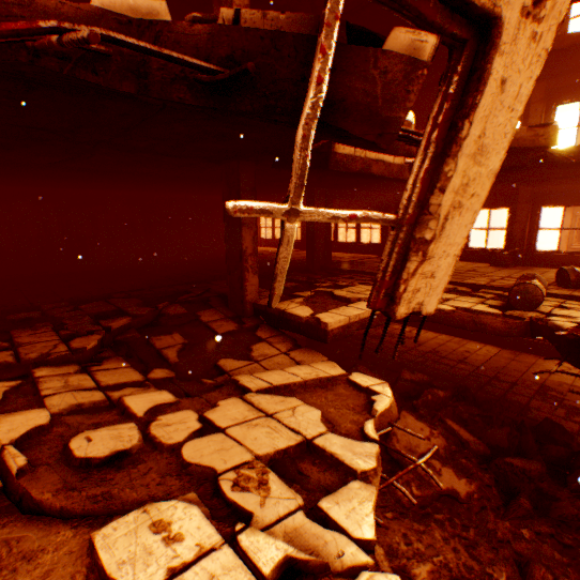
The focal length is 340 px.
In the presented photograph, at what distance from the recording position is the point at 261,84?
1416 millimetres

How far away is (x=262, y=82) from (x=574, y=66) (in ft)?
41.4

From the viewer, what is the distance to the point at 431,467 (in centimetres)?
550

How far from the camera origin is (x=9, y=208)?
1015 centimetres

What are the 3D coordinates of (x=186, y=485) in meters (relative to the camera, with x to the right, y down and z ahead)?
(-0.73, 1.37, 2.36)

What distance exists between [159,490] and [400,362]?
10.1 meters

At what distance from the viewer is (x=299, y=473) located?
8.90 ft

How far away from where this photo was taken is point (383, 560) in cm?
419

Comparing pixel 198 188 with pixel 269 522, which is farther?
pixel 198 188

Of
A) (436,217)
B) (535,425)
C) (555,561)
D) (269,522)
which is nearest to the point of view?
(436,217)

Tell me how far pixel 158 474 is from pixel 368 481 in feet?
5.21

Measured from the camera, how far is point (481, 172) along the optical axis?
1640 millimetres

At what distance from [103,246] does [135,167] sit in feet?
19.6

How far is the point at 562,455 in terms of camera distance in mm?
5586

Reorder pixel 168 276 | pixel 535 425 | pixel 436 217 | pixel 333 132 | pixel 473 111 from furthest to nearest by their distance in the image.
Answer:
pixel 168 276 > pixel 535 425 > pixel 333 132 > pixel 436 217 > pixel 473 111

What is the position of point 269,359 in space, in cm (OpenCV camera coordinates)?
(-34, 113, 551)

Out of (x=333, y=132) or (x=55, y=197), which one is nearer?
(x=333, y=132)

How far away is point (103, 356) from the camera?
4877 millimetres

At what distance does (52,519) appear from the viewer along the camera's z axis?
78.7 inches

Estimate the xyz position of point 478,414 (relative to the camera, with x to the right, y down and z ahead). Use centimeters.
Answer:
(369, 245, 665)

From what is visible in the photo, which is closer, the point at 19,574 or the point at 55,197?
the point at 19,574

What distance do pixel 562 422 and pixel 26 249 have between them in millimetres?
15255

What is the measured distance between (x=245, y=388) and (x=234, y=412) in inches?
28.3
